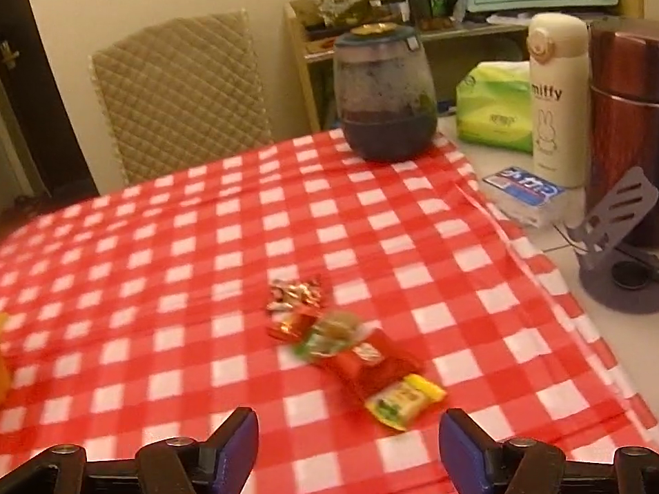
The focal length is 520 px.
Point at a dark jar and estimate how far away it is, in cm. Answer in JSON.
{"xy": [385, 94], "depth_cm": 58.5}
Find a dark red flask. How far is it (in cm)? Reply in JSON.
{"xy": [644, 121], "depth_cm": 36.3}
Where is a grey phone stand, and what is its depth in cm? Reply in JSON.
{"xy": [627, 208], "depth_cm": 35.3}
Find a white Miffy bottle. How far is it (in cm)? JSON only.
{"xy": [557, 94], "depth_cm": 46.4}
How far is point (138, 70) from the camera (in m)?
1.15
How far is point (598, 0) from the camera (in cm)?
108.6
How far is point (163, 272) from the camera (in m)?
0.53
